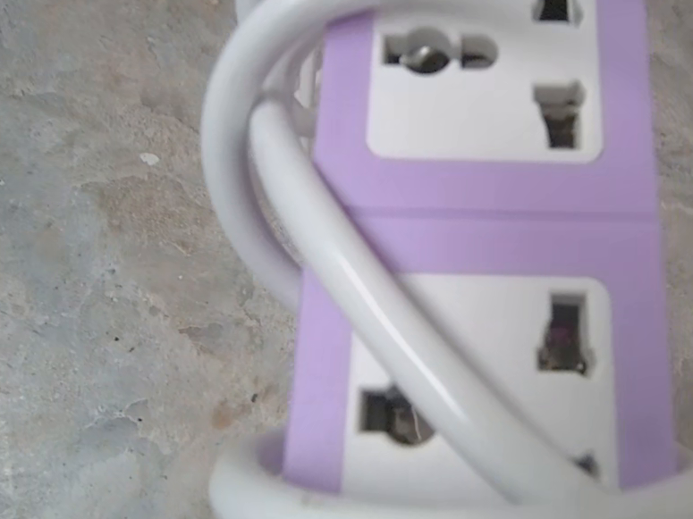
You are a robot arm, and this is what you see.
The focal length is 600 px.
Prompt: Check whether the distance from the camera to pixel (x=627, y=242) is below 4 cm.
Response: no

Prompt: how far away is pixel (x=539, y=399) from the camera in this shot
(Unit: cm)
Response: The camera is 7.0 cm from pixel (x=539, y=399).

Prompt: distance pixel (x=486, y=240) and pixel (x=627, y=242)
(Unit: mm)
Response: approx 18 mm

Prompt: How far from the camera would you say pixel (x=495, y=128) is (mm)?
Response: Close to 79 mm.

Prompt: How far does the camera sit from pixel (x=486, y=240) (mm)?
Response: That's 76 mm.

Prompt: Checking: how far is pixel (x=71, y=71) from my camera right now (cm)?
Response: Roughly 37.7 cm.

